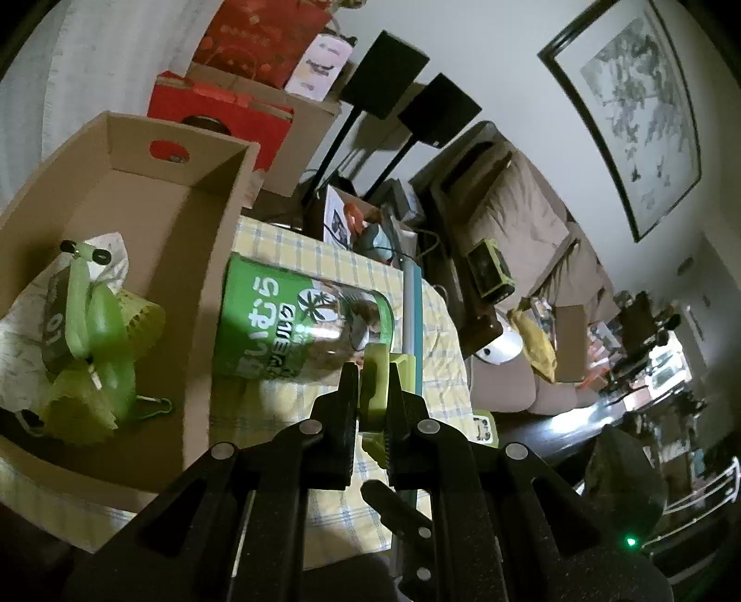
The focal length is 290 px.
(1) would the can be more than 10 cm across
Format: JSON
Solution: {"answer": false}
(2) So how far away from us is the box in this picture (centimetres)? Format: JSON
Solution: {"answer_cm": 26.5}
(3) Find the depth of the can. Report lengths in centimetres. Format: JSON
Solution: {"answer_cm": 18.8}
